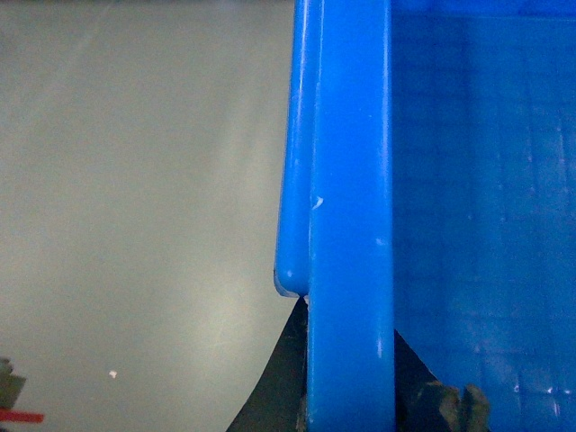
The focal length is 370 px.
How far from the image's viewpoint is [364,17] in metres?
0.073

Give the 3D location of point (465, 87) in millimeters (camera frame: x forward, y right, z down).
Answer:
(242, 111, -91)

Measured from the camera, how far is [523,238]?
0.221 metres

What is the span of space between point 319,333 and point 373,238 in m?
0.019

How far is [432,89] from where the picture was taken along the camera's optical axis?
0.808 feet

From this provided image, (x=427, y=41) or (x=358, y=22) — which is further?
(x=427, y=41)

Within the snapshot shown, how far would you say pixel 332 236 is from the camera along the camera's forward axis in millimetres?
65

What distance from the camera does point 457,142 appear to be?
23.6 centimetres

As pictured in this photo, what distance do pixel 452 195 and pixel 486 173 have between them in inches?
1.04

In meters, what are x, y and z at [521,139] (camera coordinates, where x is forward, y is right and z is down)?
(0.236, 0.145, -0.055)

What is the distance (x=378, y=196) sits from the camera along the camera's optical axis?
0.066 meters

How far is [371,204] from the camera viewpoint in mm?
65

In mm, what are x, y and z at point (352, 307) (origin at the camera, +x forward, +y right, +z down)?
(63, 9, 14)

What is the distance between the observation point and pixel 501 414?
20.8cm

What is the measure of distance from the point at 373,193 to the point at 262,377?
38 millimetres

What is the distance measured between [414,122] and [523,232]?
9.7cm

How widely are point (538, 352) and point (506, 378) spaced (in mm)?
25

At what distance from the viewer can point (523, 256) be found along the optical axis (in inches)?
8.63

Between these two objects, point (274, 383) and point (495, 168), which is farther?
point (495, 168)

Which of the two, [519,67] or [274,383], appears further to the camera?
[519,67]
